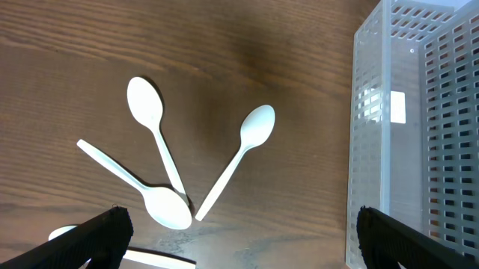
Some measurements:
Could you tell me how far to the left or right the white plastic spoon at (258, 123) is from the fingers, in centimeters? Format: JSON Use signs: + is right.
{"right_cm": 2}

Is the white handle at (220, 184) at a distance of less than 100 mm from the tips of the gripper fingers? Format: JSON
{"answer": false}

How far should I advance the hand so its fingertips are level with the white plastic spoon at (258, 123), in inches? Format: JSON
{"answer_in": 9}

